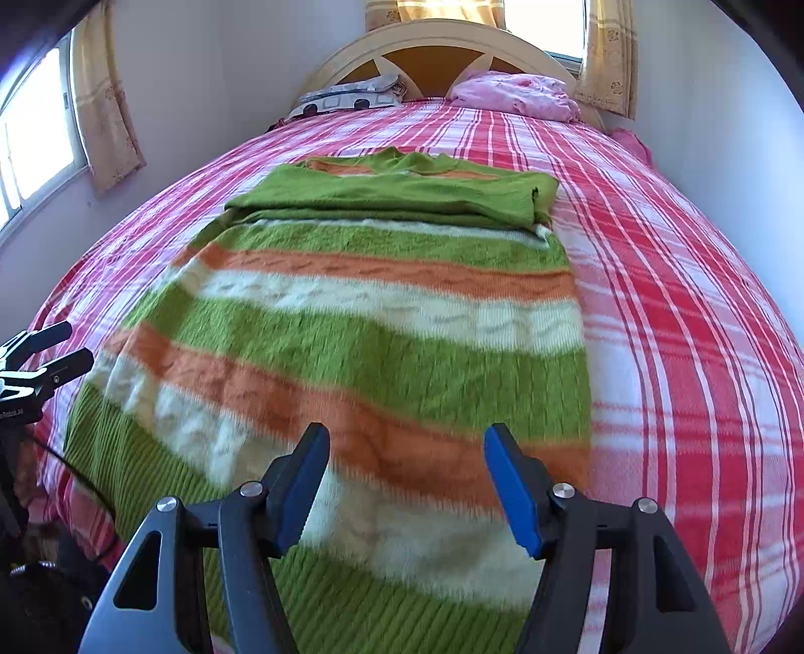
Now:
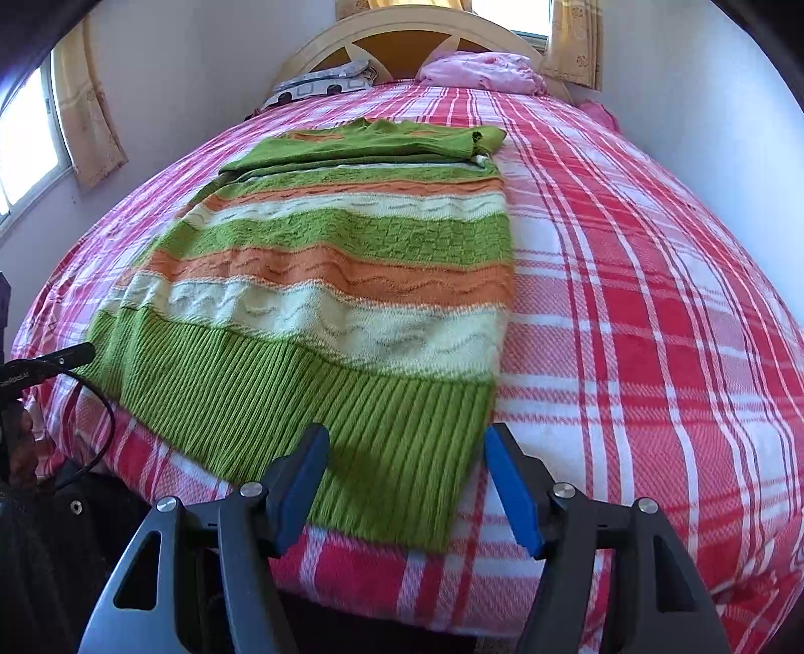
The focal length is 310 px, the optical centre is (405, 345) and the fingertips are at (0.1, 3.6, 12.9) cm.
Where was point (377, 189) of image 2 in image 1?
[416, 278]
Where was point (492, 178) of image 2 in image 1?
[562, 271]
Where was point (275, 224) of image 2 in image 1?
[281, 321]
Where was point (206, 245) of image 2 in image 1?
[198, 331]
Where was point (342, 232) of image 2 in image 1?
[371, 368]
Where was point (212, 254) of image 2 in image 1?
[203, 356]
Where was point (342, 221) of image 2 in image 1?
[372, 345]
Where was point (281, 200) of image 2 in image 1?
[291, 275]
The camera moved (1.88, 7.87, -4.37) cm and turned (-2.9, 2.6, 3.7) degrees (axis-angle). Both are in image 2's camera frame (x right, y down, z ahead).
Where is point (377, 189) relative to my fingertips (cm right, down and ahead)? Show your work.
In image 1: (416, 278)
Lens distortion: too large to triangulate
Depth by eye ≈ 23.4 cm
Right of the camera ≈ -2.3 cm
Down from the camera ≈ -12.9 cm
From the fingertips = (right, down, depth) − fingertips = (-2.3, -12.9, 23.4) − (0.1, 3.6, 12.9) = (-2.4, -16.5, 10.5) cm
Between the fingers? no
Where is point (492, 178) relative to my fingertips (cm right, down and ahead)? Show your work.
In image 1: (562, 271)
Lens distortion: too large to triangulate
Depth by eye ≈ 23.4 cm
Right of the camera ≈ 7.6 cm
Down from the camera ≈ -14.5 cm
From the fingertips = (right, down, depth) − fingertips = (7.6, -14.5, 23.4) − (0.1, 3.6, 12.9) = (7.5, -18.1, 10.5) cm
Between the fingers? no
